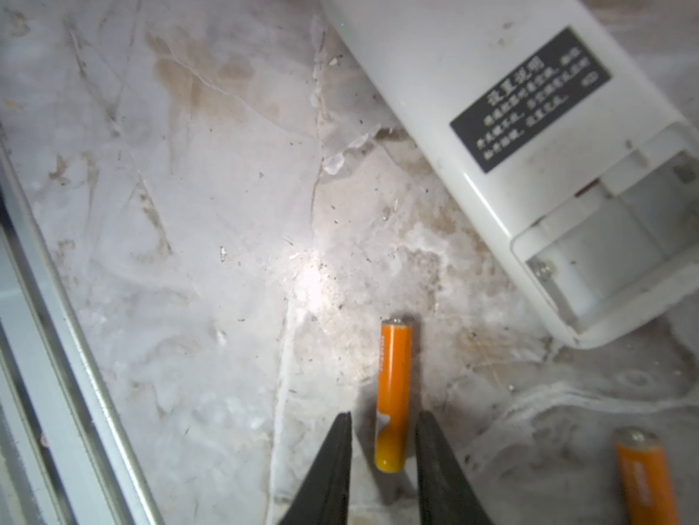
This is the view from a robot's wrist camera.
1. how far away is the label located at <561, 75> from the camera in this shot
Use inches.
In camera coordinates, the label located at <561, 75> has a depth of 3.0 inches.
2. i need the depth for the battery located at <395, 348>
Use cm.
The camera is separated from the battery located at <395, 348> by 9.2 centimetres.
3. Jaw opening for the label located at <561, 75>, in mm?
Edge to edge, the label located at <561, 75> spans 17 millimetres.
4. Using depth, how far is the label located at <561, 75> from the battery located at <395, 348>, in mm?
The battery located at <395, 348> lies at a distance from the label located at <561, 75> of about 84 millimetres.
